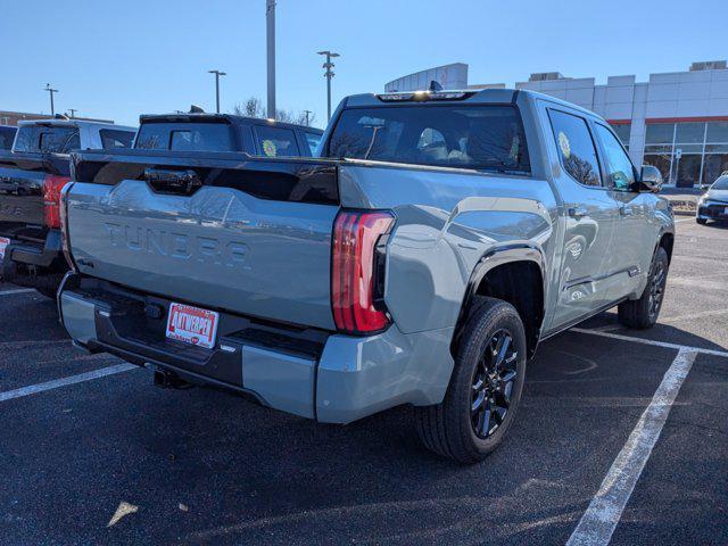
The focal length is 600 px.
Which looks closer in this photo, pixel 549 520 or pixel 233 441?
pixel 549 520

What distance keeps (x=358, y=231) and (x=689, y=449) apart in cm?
239

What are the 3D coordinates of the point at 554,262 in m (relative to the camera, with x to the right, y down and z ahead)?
(1.12, -0.06, 3.55)

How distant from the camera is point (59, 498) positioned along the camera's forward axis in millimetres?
2676

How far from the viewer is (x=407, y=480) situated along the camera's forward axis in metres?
2.92

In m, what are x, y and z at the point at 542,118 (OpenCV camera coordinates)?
(1.10, -0.95, 3.71)

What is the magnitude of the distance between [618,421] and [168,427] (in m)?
2.66

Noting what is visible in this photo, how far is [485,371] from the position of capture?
308cm

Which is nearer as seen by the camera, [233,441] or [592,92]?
[233,441]

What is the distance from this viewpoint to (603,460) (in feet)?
10.4

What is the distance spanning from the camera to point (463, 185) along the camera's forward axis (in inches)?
105

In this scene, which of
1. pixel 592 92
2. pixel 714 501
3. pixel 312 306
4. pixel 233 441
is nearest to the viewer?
pixel 312 306

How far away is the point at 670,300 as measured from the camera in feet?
24.1

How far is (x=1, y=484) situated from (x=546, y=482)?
2.56m

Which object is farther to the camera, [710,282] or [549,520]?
[710,282]

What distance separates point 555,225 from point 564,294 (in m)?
0.55

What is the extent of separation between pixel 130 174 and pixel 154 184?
22cm

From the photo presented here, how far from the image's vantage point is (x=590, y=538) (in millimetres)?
2463

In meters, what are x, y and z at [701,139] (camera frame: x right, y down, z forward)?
(18.98, -7.52, 33.97)

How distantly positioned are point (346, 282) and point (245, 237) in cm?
50

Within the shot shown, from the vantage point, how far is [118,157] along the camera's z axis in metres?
2.97

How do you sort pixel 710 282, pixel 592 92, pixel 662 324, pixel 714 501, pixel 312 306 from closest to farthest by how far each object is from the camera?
1. pixel 312 306
2. pixel 714 501
3. pixel 662 324
4. pixel 710 282
5. pixel 592 92

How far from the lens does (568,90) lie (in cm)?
3712
